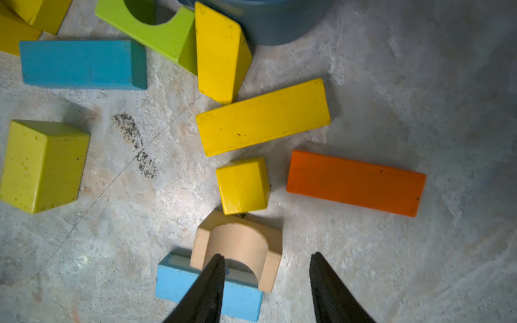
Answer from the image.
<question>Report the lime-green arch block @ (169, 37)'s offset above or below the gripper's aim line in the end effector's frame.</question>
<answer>For the arm to point straight at the lime-green arch block @ (169, 37), its up/down shift in the end effector's frame is 10.1cm up.</answer>
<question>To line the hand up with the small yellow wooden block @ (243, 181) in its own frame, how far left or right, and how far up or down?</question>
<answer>To line the gripper up with the small yellow wooden block @ (243, 181) in its own frame, it should move 1.2cm left and 2.5cm up.</answer>
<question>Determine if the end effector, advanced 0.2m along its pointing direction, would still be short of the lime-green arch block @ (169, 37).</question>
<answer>No</answer>
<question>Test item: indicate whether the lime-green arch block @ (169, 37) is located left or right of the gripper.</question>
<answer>Left, judging by the image.</answer>
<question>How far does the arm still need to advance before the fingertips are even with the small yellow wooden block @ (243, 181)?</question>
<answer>Still 3.6cm.</answer>
